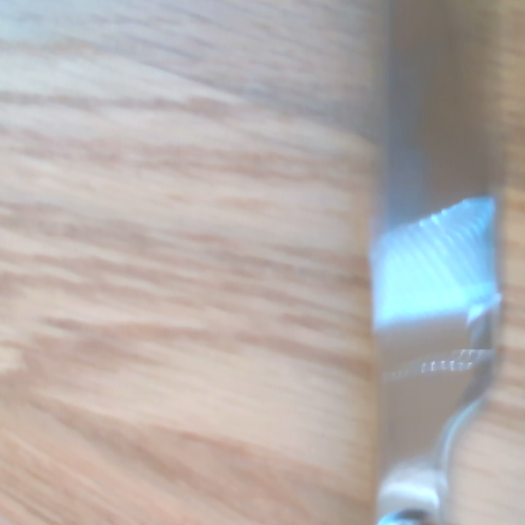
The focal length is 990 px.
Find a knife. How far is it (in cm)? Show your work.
Position in the image: (433, 246)
Endpoints: (377, 389), (482, 392)
Size in the image = √((482 − 377)² + (392 − 389)²) = 105 px
Physical size ≈ 1.5 cm
Distance = focal length × physical size / size in the image = 990 × 1.5 / 105 = 14.1 cm
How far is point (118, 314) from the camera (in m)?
0.142
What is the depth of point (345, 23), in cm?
13.9
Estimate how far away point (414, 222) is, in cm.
13.9
